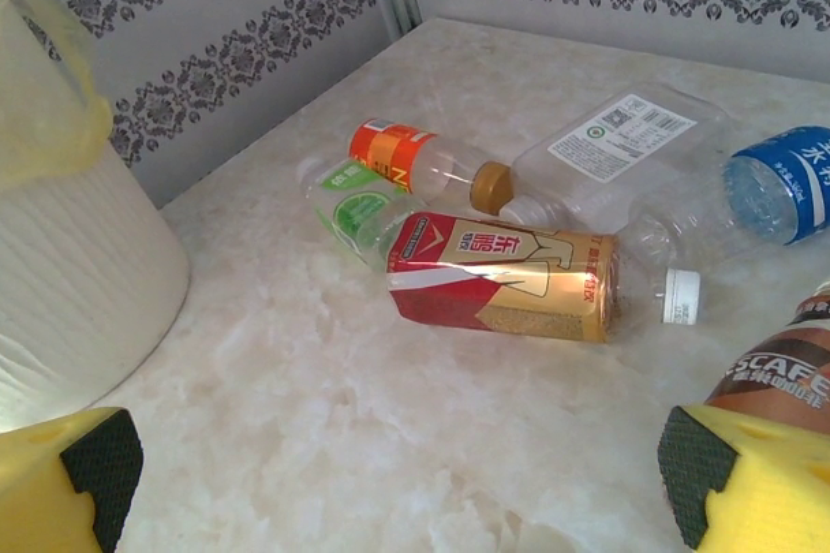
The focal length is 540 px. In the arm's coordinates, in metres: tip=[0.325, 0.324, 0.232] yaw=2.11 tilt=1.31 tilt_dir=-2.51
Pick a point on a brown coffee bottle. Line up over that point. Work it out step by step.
Brown coffee bottle: at (788, 369)
Spot straight below the gripper: below the image
Offset right in the image ~ 0.131 m
Offset up in the image ~ 0.088 m
Image right, in the arm's axes = (cos(yaw), sin(yaw)) = (cos(2.11), sin(2.11)) = (-0.513, 0.858)
Image up, in the arm's axes = (-sin(yaw), cos(yaw)) = (-0.858, -0.513)
Move = offset right * image right + offset up * image up = 0.131 * (-0.513, 0.858) + 0.088 * (-0.858, -0.513) = (-0.143, 0.067) m
Target = tip + move = (0.325, 0.324) + (-0.143, 0.067) = (0.182, 0.391) m
Distance to move = sqrt((-0.143)**2 + 0.067**2) = 0.158 m
Lined up already (within 0.02 m)? 0.158 >= 0.02, so no
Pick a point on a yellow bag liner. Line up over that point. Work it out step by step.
Yellow bag liner: at (23, 123)
Spot straight below the gripper: below the image
Offset right in the image ~ -0.239 m
Offset up in the image ~ 0.236 m
Image right, in the arm's axes = (cos(yaw), sin(yaw)) = (cos(2.11), sin(2.11)) = (-0.513, 0.858)
Image up, in the arm's axes = (-sin(yaw), cos(yaw)) = (-0.858, -0.513)
Move = offset right * image right + offset up * image up = -0.239 * (-0.513, 0.858) + 0.236 * (-0.858, -0.513) = (-0.080, -0.326) m
Target = tip + move = (0.325, 0.324) + (-0.080, -0.326) = (0.245, -0.002) m
Distance to move = sqrt((-0.080)**2 + (-0.326)**2) = 0.336 m
Lined up already (within 0.02 m)? 0.336 >= 0.02, so no
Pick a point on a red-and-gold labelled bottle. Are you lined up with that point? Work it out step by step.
Red-and-gold labelled bottle: at (508, 281)
Spot straight below the gripper: below the image
Offset right in the image ~ 0.018 m
Offset up in the image ~ 0.167 m
Image right, in the arm's axes = (cos(yaw), sin(yaw)) = (cos(2.11), sin(2.11)) = (-0.513, 0.858)
Image up, in the arm's axes = (-sin(yaw), cos(yaw)) = (-0.858, -0.513)
Move = offset right * image right + offset up * image up = 0.018 * (-0.513, 0.858) + 0.167 * (-0.858, -0.513) = (-0.153, -0.070) m
Target = tip + move = (0.325, 0.324) + (-0.153, -0.070) = (0.172, 0.254) m
Distance to move = sqrt((-0.153)**2 + (-0.070)**2) = 0.168 m
Lined up (within 0.02 m)? 0.168 >= 0.02, so no
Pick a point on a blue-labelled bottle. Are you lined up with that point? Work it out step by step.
Blue-labelled bottle: at (795, 185)
Spot straight below the gripper: below the image
Offset right in the image ~ 0.188 m
Offset up in the image ~ 0.197 m
Image right, in the arm's axes = (cos(yaw), sin(yaw)) = (cos(2.11), sin(2.11)) = (-0.513, 0.858)
Image up, in the arm's axes = (-sin(yaw), cos(yaw)) = (-0.858, -0.513)
Move = offset right * image right + offset up * image up = 0.188 * (-0.513, 0.858) + 0.197 * (-0.858, -0.513) = (-0.265, 0.060) m
Target = tip + move = (0.325, 0.324) + (-0.265, 0.060) = (0.060, 0.384) m
Distance to move = sqrt((-0.265)**2 + 0.060**2) = 0.272 m
Lined up (within 0.02 m)? 0.272 >= 0.02, so no
